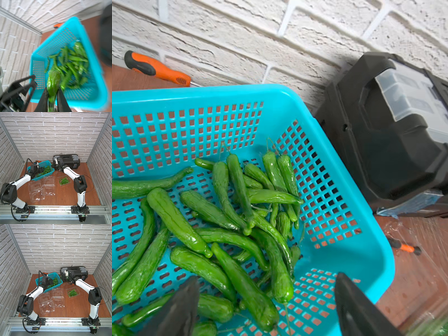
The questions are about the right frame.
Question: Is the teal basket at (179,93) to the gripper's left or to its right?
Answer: Left.

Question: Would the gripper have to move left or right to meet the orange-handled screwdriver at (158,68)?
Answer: Left.

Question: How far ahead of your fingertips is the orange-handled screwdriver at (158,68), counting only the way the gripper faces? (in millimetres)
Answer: 289 millimetres.

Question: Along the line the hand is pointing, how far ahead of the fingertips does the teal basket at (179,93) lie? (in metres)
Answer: 0.139 metres.

